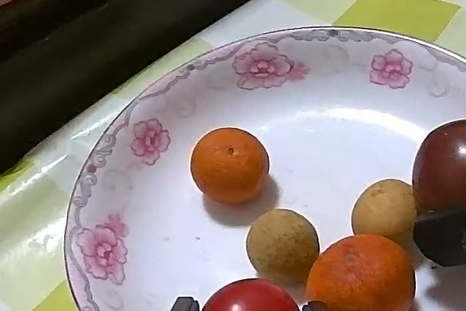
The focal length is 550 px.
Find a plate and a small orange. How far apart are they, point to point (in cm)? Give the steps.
Plate: at (166, 94), depth ≈ 24.4 cm
Small orange: at (229, 163), depth ≈ 21.2 cm
Gap across the image ≈ 4.4 cm
Depth gap = 24.4 − 21.2 = 3.2 cm
Straight-line distance = √(gap across the image² + depth gap²) = √(4.4² + 3.2²) = 5.4 cm
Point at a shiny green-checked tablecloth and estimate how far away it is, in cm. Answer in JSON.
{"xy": [401, 7], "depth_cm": 30.6}
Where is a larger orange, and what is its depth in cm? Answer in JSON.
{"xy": [361, 282], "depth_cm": 16.6}
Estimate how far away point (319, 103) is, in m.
0.25
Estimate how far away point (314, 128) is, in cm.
24.5
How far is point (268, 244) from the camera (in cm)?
18.8
